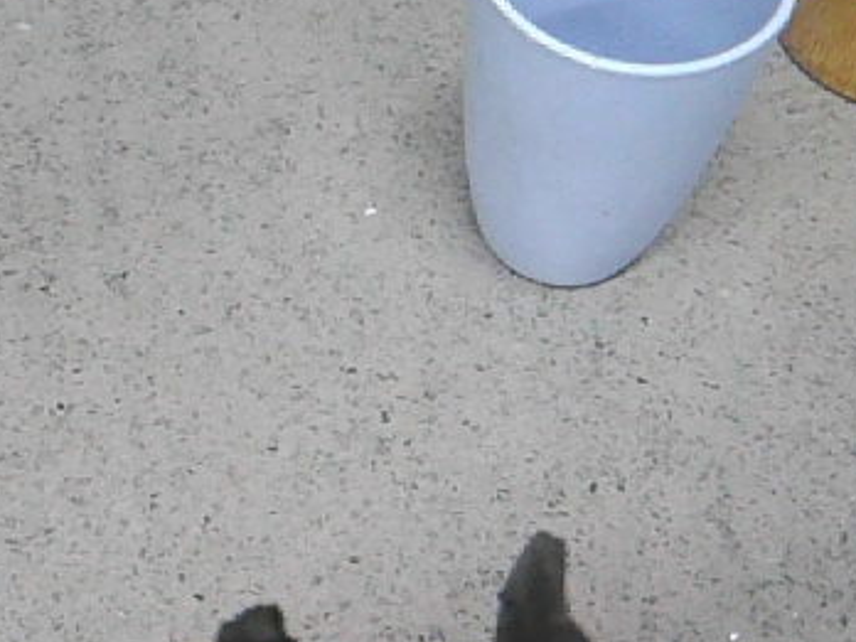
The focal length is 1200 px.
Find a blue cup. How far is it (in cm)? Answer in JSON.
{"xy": [628, 8], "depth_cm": 33.9}
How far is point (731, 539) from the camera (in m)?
0.334
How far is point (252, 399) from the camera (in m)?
0.346
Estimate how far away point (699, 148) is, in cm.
30.6
